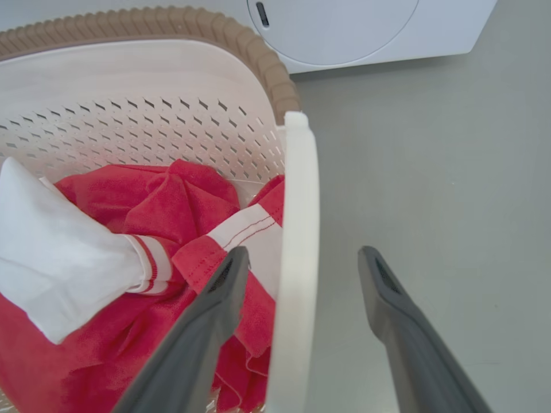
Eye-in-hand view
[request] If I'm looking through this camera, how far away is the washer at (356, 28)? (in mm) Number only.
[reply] 186
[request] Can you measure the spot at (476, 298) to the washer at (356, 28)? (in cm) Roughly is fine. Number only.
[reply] 21
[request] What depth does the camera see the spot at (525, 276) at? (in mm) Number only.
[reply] 181
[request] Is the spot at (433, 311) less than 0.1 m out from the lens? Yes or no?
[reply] No
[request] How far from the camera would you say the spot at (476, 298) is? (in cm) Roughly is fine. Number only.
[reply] 19
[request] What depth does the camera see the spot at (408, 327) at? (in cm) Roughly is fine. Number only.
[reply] 7
